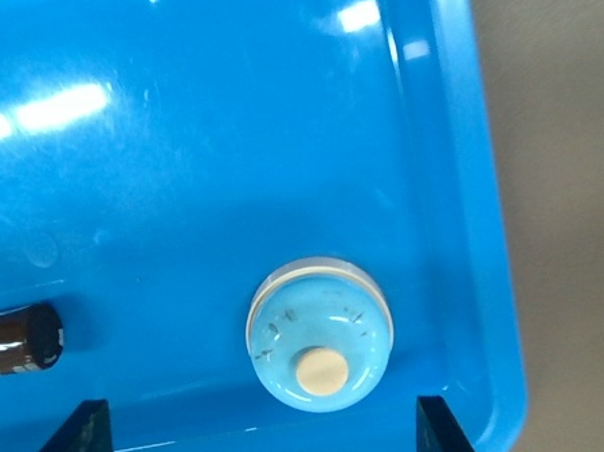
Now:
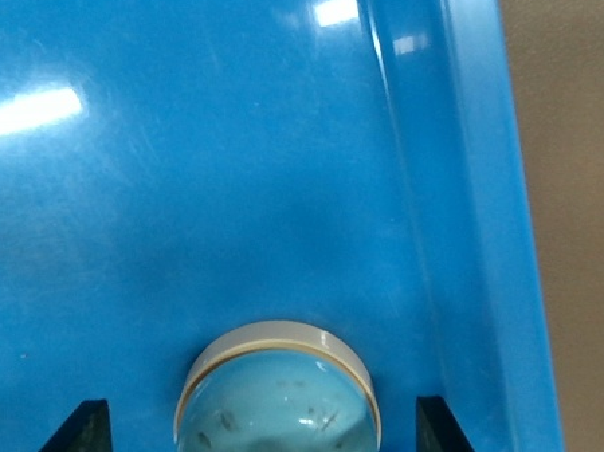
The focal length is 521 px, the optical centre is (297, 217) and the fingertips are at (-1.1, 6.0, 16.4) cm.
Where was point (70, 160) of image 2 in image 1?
[176, 138]
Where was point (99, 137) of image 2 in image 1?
[195, 121]
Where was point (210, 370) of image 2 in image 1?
[273, 288]
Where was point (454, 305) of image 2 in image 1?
[446, 263]
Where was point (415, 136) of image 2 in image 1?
[419, 119]
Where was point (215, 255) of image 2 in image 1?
[276, 209]
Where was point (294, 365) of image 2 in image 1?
[332, 282]
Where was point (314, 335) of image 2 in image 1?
[345, 266]
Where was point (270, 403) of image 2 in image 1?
[318, 304]
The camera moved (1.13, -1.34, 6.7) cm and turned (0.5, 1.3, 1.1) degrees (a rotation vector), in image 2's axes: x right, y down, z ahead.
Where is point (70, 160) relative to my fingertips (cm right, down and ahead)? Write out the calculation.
Same point in image 1: (176, 138)
Lens distortion: small
With the camera's turn undone = (176, 138) rotated by (-0.5, -1.3, -1.1) degrees = (162, 145)
Shift in x = 162 - 70 = 92 px
Pixels from centre = 162 - 297 = -135 px
Depth = (focal length × move right - pixels from centre × move ahead) / shift = (521 × 1.13 - (-135) × 6.7) / 92 = (588.73 - (-904.5)) / 92 = 1493.23 / 92 = 16.2 cm
Right of the camera = (x - centre x) × depth / focal length = (70 - 297) × 16.2 / 521 = -7.1 cm
Down from the camera = (y - centre y) × depth / focal length = (160 - 217) × 16.2 / 521 = -1.8 cm
From the fingertips = (right, down, depth) - fingertips = (-7.1, -1.8, 16.2) - (-1.1, 6.0, 16.4) = (-6.0, -7.8, -0.2) cm
Between the fingers? no
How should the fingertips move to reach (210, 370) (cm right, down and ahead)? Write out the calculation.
Same point in image 1: (273, 288)
Lens distortion: small
With the camera's turn undone = (273, 288) rotated by (-0.5, -1.3, -1.1) degrees = (263, 293)
Shift in y = 293 - 370 = -77 px
Pixels from centre = 293 - 217 = 76 px
Depth = (focal length × move down - pixels from centre × move ahead) / shift = (521 × (-1.34) - 76 × 6.7) / (-77) = (-698.14 - 509.2) / (-77) = -1207.34 / (-77) = 15.7 cm
Right of the camera = (x - centre x) × depth / focal length = (210 - 297) × 15.7 / 521 = -2.6 cm
Down from the camera = (y - centre y) × depth / focal length = (370 - 217) × 15.7 / 521 = 4.6 cm
From the fingertips = (right, down, depth) - fingertips = (-2.6, 4.6, 15.7) - (-1.1, 6.0, 16.4) = (-1.5, -1.4, -0.7) cm
Between the fingers? maybe
